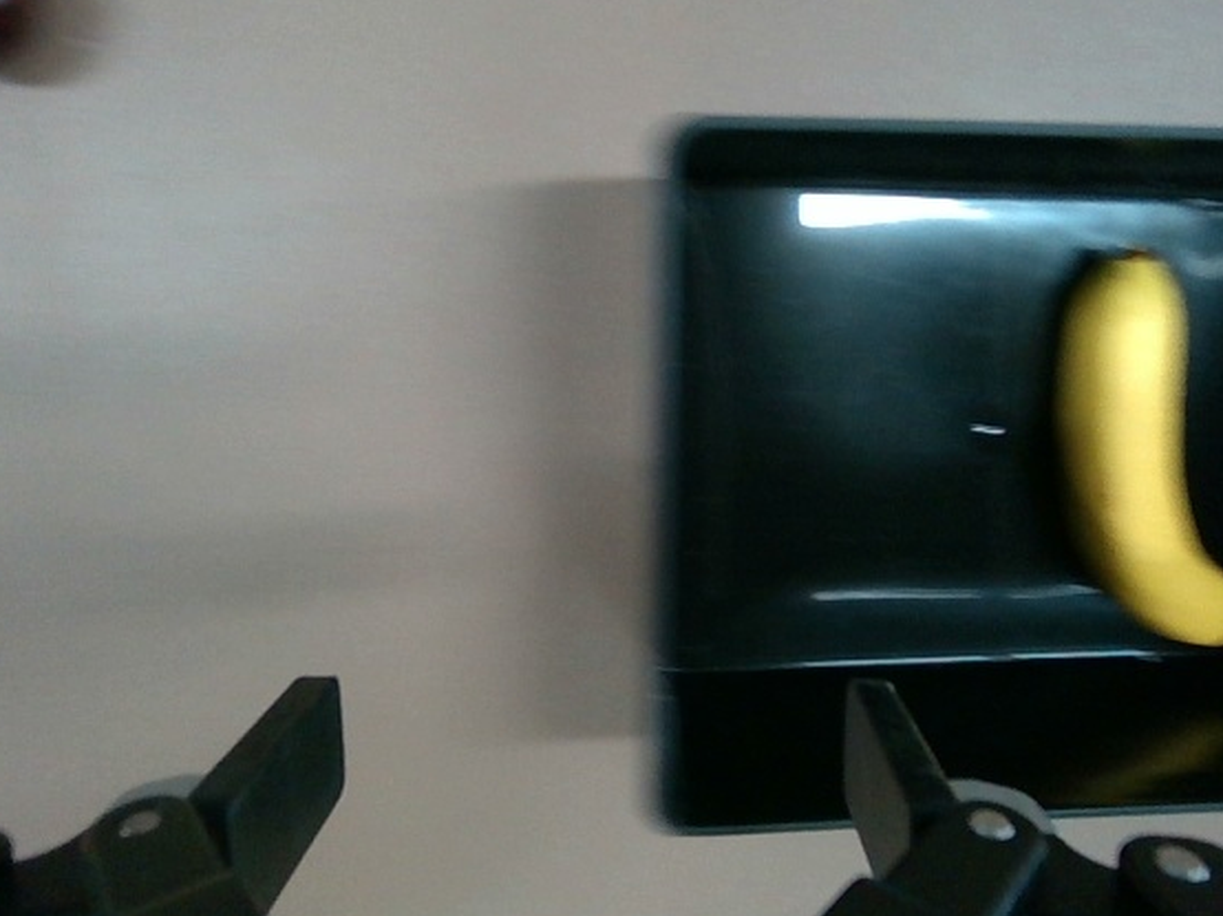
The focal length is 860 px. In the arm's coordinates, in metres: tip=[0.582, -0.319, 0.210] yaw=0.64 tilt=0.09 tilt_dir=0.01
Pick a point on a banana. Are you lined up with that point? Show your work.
Banana: at (1122, 360)
Where the gripper would land: (587, 476)
Gap right in the image ≈ 0.220 m
Gap up in the image ≈ 0.048 m
Image right, in the arm's axes = (cos(yaw), sin(yaw)) = (cos(0.64), sin(0.64)) = (0.802, 0.597)
Image up, in the arm's axes = (-sin(yaw), cos(yaw)) = (-0.597, 0.802)
Move = gap right × image right + gap up × image up = 0.220 × (0.802, 0.597) + 0.048 × (-0.597, 0.802) = (0.148, 0.170) m
New position = tip + move = (0.582, -0.319) + (0.148, 0.170) = (0.730, -0.149) m
Distance to move = √(0.148² + 0.170²) = 0.225 m
Lined up (within 0.02 m)? 0.225 ≥ 0.02, so no
